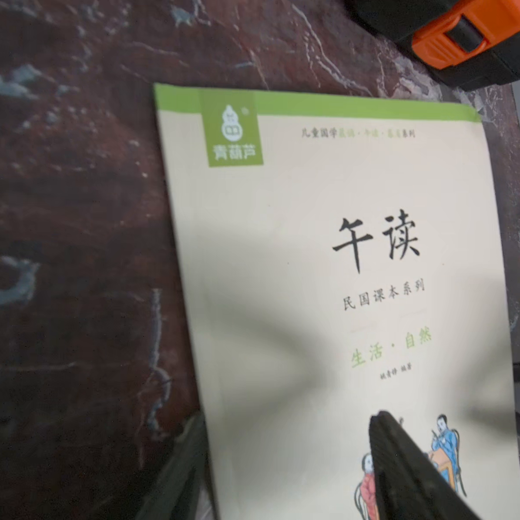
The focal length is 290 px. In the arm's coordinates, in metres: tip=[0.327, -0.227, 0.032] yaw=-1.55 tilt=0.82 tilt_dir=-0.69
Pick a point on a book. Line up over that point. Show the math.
Book: at (332, 196)
Going straight down, the gripper lands at: (269, 412)
Gap right in the image ≈ 0.025 m
Gap up in the image ≈ 0.076 m
Image right, in the arm's axes = (cos(yaw), sin(yaw)) = (cos(-1.55), sin(-1.55)) = (0.021, -1.000)
Image up, in the arm's axes = (-sin(yaw), cos(yaw)) = (1.000, 0.021)
Move = gap right * image right + gap up * image up = 0.025 * (0.021, -1.000) + 0.076 * (1.000, 0.021) = (0.077, -0.023) m
Target = tip + move = (0.327, -0.227) + (0.077, -0.023) = (0.404, -0.250) m
Length of the move = sqrt(0.077^2 + (-0.023)^2) = 0.080 m
Lined up before the move (within 0.02 m)? 0.080 >= 0.02, so no
